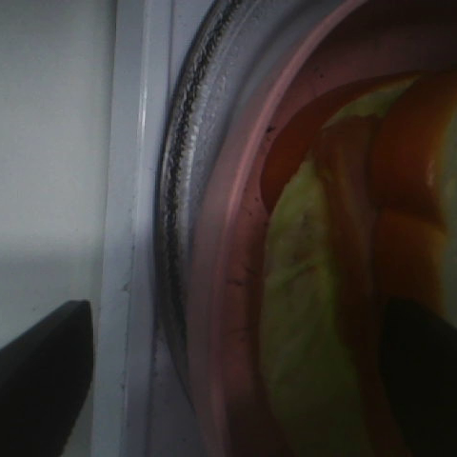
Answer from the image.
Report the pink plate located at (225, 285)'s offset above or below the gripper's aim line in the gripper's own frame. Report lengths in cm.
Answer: 1.5 cm up
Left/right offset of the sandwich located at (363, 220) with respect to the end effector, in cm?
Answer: 3.8 cm to the right
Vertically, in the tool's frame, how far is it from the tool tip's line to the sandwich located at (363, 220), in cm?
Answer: 1.9 cm up
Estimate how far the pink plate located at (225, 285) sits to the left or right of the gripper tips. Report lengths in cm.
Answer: 0.3 cm to the left
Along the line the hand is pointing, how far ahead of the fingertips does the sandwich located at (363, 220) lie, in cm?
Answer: ~3.0 cm
